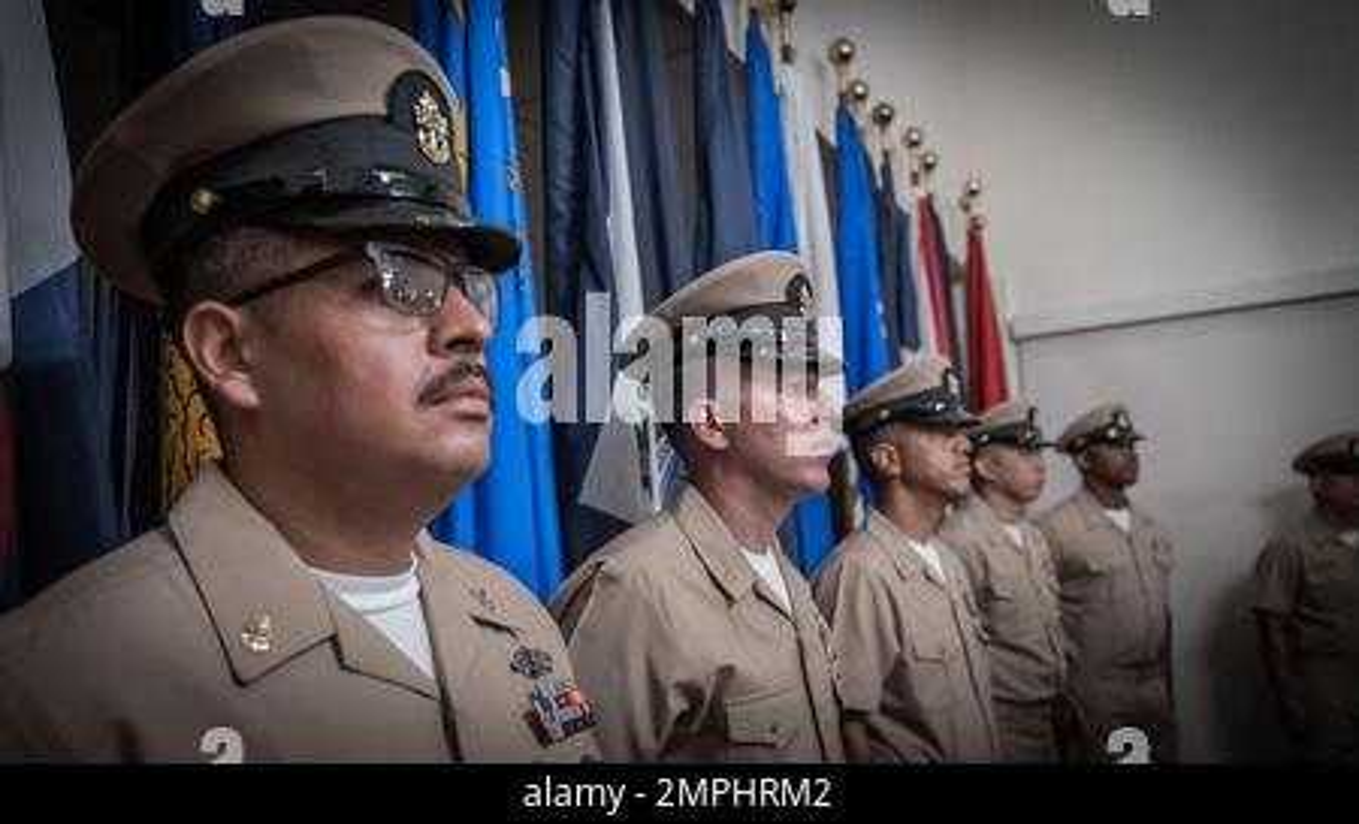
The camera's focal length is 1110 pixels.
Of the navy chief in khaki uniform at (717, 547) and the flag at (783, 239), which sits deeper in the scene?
flag
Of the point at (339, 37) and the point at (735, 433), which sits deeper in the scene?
point at (735, 433)
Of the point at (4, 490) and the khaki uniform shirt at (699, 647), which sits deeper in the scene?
khaki uniform shirt at (699, 647)
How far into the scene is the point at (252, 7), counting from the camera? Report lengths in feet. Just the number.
4.3
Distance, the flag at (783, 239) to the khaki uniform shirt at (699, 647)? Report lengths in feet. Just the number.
3.1
